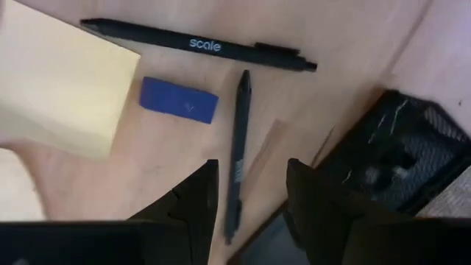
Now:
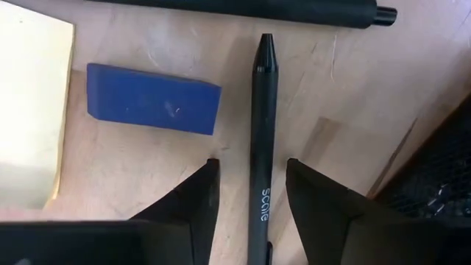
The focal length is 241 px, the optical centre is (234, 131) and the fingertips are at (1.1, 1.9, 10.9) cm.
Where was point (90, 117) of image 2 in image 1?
[140, 107]
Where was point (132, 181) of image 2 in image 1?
[157, 151]
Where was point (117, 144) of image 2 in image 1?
[152, 125]
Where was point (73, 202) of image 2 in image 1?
[117, 161]
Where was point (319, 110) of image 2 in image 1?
[275, 115]
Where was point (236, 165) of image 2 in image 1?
[223, 146]
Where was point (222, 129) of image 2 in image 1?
[216, 122]
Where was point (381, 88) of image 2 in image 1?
[313, 104]
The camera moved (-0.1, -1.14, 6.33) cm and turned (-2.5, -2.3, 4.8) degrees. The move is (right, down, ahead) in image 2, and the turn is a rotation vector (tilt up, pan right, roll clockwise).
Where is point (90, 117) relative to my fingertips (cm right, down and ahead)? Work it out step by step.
In image 1: (140, 107)
Lens distortion: small
With the camera's turn undone = (140, 107) rotated by (2.5, 2.3, -4.8) degrees = (148, 104)
Parallax in x = 148 - 90 = 58 px
Pixels from centre = 148 - 234 = -86 px
Depth = (focal length * move right - pixels from centre * move ahead) / parallax = (241 * (-0.1) - (-86) * 6.33) / 58 = (-24.1 - (-544.38)) / 58 = 520.28 / 58 = 9.0 cm
Right of the camera = (x - centre x) * depth / focal length = (90 - 234) * 9.0 / 241 = -5.4 cm
Down from the camera = (y - centre y) * depth / focal length = (117 - 131) * 9.0 / 241 = -0.5 cm
From the fingertips = (right, down, depth) - fingertips = (-5.4, -0.5, 9.0) - (1.1, 1.9, 10.9) = (-6.5, -2.4, -1.9) cm
Between the fingers? no
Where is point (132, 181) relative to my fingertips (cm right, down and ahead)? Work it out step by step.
In image 1: (157, 151)
Lens distortion: small
With the camera's turn undone = (157, 151) rotated by (2.5, 2.3, -4.8) degrees = (169, 146)
Parallax in x = 169 - 132 = 37 px
Pixels from centre = 169 - 234 = -65 px
Depth = (focal length * move right - pixels from centre * move ahead) / parallax = (241 * (-0.1) - (-65) * 6.33) / 37 = (-24.1 - (-411.45)) / 37 = 387.35 / 37 = 10.5 cm
Right of the camera = (x - centre x) * depth / focal length = (132 - 234) * 10.5 / 241 = -4.4 cm
Down from the camera = (y - centre y) * depth / focal length = (181 - 131) * 10.5 / 241 = 2.2 cm
From the fingertips = (right, down, depth) - fingertips = (-4.4, 2.2, 10.5) - (1.1, 1.9, 10.9) = (-5.5, 0.3, -0.4) cm
Between the fingers? no
